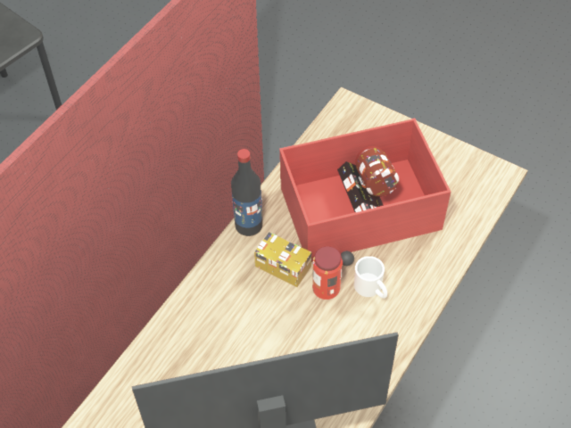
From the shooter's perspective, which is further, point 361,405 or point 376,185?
point 376,185

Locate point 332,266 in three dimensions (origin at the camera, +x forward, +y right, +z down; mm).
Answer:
(2232, 114, 127)

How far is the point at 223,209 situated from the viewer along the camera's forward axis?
10.587 feet

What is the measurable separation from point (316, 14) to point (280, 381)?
8.547 ft

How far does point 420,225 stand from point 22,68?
223.3 cm

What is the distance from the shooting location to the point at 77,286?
8.419 ft

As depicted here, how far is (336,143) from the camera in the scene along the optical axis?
246.3 centimetres

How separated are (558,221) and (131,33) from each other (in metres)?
1.999

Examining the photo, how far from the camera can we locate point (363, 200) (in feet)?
7.957

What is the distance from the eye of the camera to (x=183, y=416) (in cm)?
187.5

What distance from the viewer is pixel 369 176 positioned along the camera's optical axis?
2.399 metres

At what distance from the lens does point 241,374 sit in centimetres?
177.8

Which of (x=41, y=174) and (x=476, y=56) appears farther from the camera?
(x=476, y=56)

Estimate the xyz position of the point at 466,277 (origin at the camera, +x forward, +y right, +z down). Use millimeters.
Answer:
(3311, 651, 230)

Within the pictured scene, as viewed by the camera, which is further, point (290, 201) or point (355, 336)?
point (290, 201)

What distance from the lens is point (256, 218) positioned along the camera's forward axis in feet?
7.918

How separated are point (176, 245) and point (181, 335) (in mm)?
759
